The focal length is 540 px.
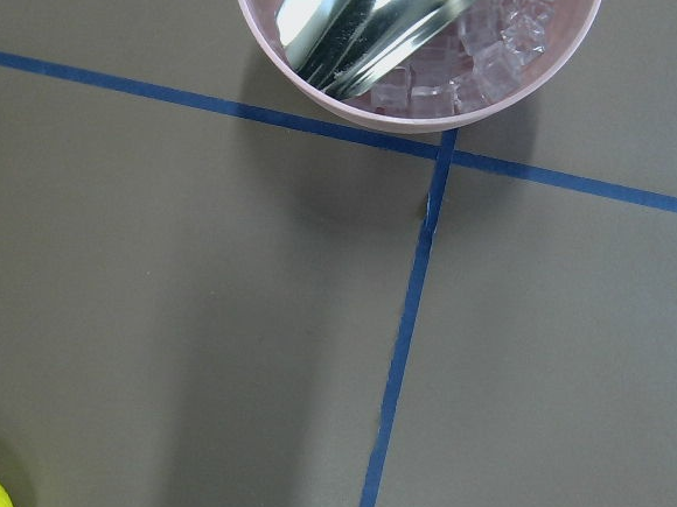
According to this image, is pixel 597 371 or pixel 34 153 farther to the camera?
pixel 34 153

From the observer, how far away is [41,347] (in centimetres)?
37.3

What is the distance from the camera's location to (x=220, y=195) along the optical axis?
37.6cm

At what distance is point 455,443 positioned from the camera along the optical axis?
0.356 m

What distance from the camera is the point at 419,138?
373 mm

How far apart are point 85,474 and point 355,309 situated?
21.2 cm

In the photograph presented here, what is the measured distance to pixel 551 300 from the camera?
14.19 inches

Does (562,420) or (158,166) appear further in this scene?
(158,166)

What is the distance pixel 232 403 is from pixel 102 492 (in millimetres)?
105

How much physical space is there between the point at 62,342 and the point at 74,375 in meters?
0.024

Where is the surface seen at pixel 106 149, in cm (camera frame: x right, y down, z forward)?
(-16.3, -7.3, 38.2)

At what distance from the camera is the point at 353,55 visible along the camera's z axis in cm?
31.3

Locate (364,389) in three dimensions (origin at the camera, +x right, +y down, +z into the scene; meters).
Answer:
(0.018, 0.091, 0.362)

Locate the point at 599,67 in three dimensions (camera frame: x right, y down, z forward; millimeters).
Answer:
(182, -130, 371)

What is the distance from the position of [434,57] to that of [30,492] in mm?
387

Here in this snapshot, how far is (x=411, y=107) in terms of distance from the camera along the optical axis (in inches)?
12.73

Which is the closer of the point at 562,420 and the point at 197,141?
the point at 562,420

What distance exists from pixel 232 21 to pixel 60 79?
0.130 meters

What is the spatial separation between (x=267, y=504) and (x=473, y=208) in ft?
0.792

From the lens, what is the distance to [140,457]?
0.365 metres

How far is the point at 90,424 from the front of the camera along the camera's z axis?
368 millimetres
